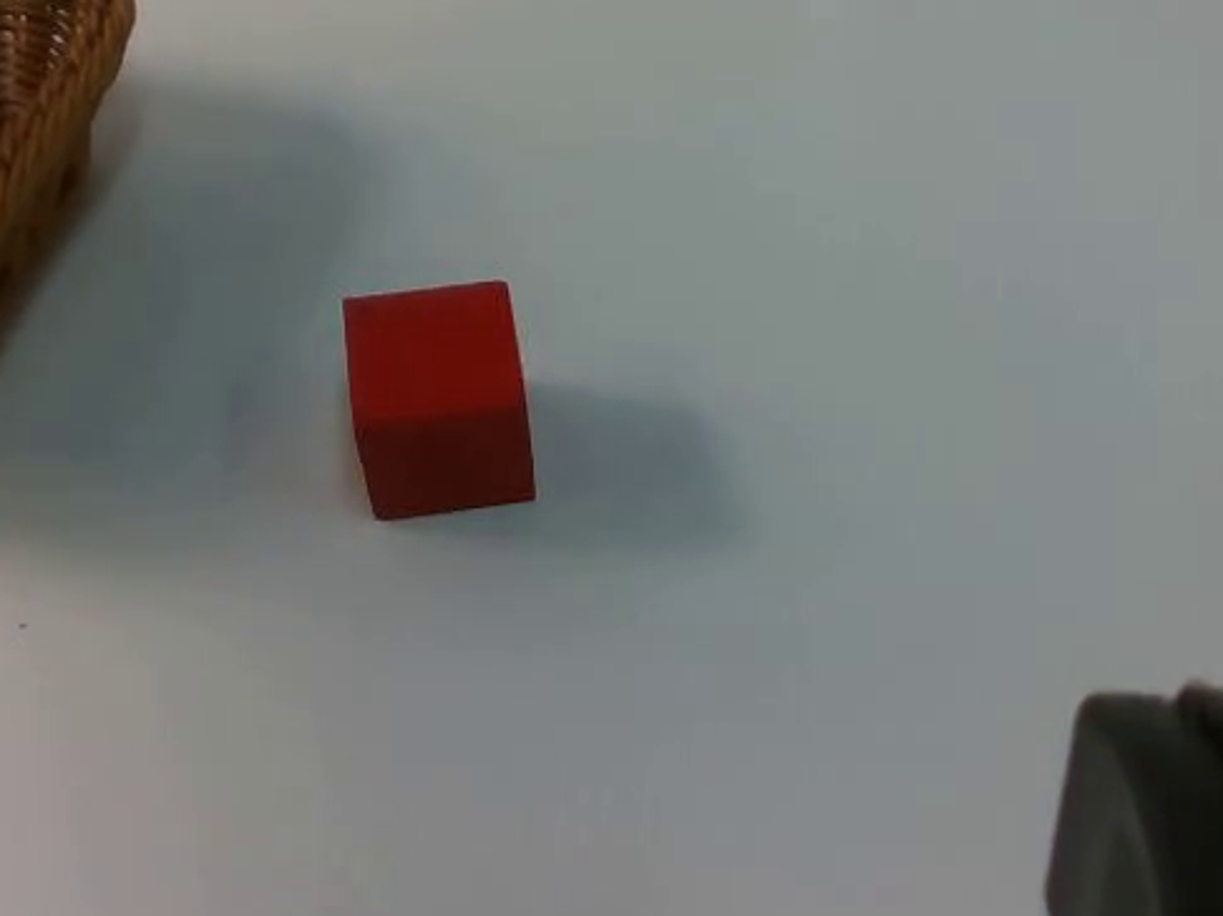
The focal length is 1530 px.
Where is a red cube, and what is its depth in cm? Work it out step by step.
Pixel: (434, 356)
Endpoints: (425, 289), (451, 509)
Span in pixels = √((451 - 425)² + (509 - 289)²) = 222 px
True span ≈ 6.6 cm
Depth = focal length × true span / span in pixels = 1530 × 6.6 / 222 = 45.5 cm
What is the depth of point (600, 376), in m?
0.492
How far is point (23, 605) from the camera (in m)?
0.444
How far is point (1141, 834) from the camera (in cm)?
9.9
